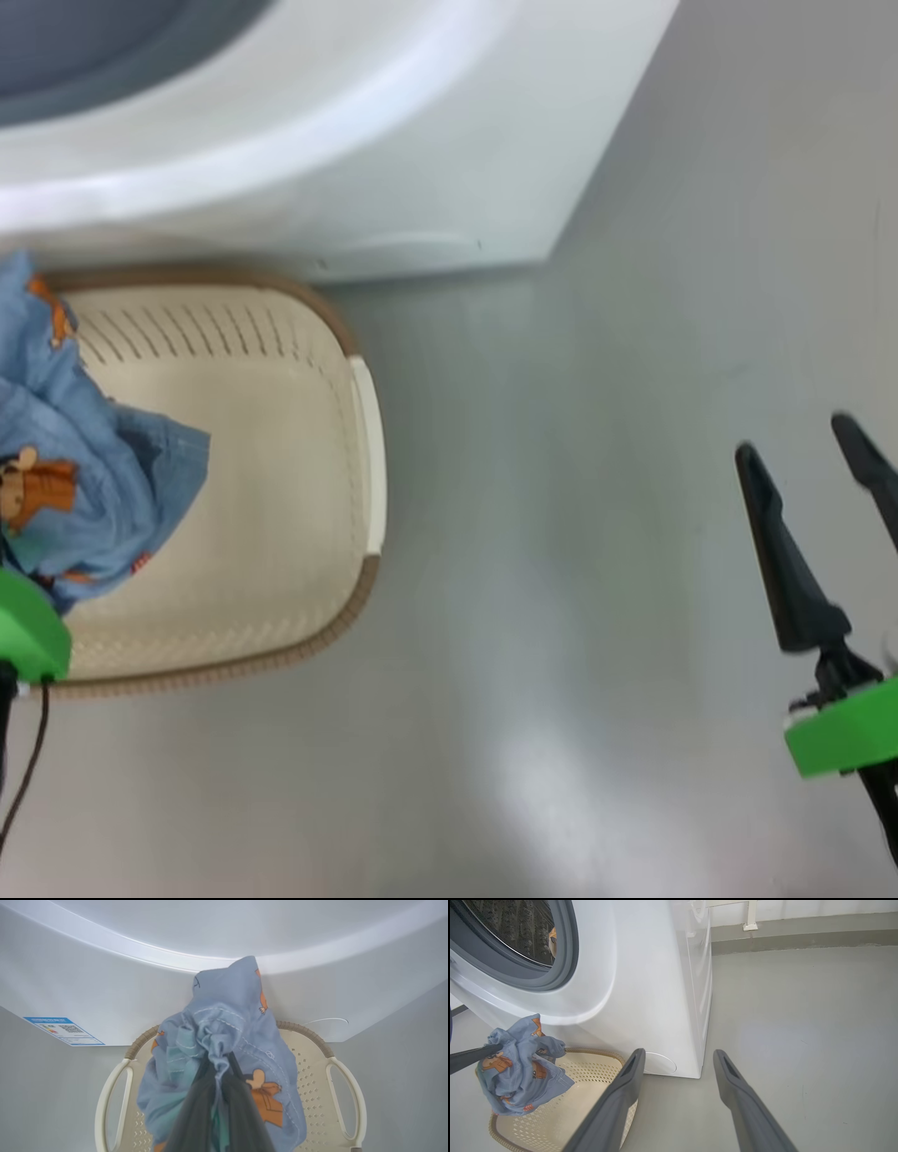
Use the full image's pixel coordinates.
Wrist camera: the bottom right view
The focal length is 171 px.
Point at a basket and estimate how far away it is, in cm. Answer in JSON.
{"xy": [589, 1082], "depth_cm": 51.1}
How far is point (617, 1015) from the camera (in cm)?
31.1
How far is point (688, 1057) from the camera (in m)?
0.37
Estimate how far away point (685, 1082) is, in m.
0.45
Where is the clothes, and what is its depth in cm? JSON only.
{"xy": [519, 1067], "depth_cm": 25.9}
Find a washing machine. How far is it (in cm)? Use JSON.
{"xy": [646, 987], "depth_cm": 25.1}
